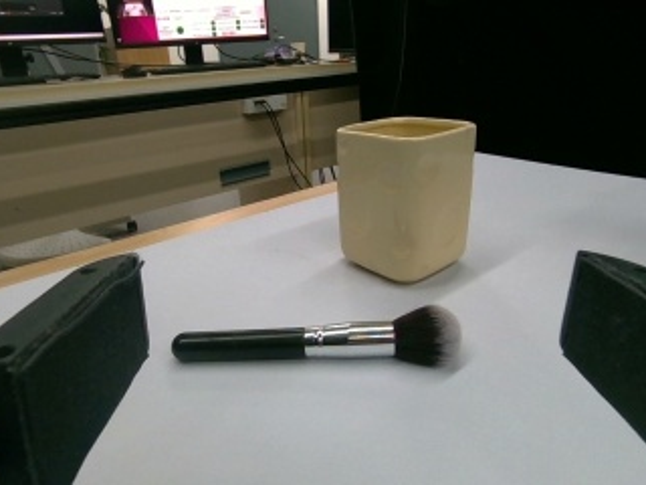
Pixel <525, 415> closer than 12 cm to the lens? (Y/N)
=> N
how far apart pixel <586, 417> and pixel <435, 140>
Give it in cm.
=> 17.5 cm
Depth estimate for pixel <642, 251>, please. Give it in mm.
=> 366 mm
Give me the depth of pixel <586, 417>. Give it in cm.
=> 20.8 cm
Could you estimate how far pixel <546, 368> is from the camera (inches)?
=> 9.4 in
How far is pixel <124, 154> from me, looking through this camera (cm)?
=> 135.3 cm
